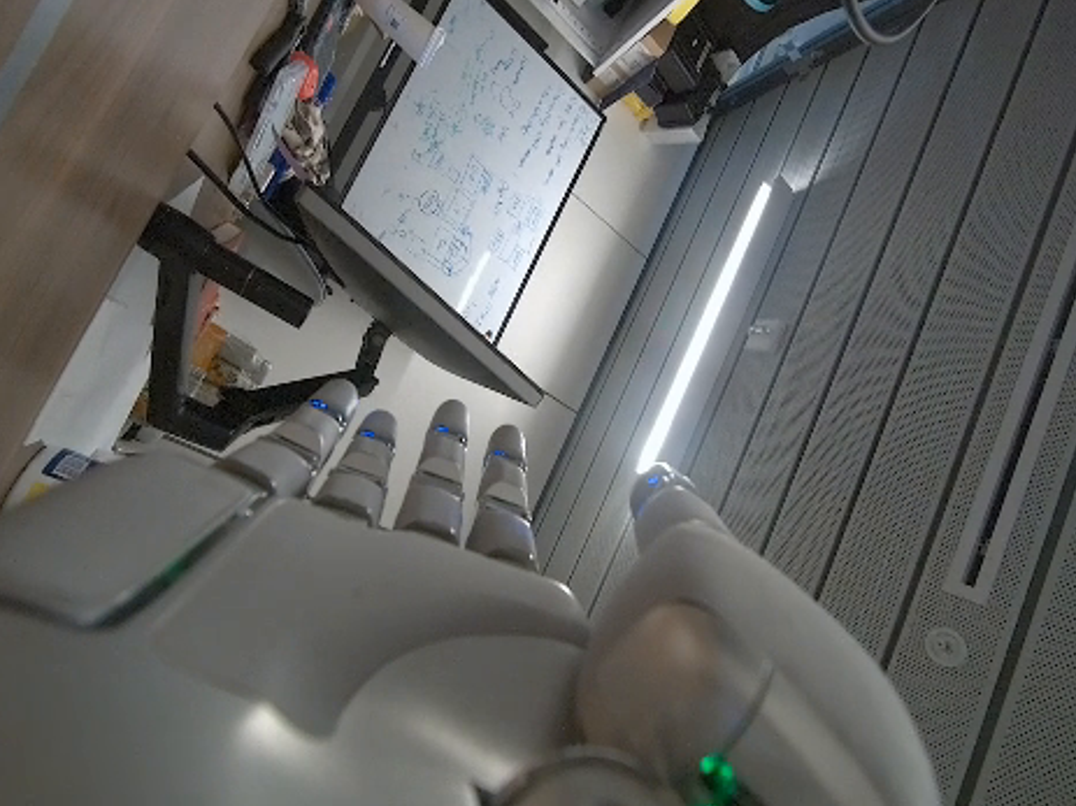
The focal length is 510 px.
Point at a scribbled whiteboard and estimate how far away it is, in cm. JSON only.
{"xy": [486, 135], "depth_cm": 214.6}
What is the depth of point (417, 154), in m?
2.036
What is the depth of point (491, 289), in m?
2.226
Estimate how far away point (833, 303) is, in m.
1.805
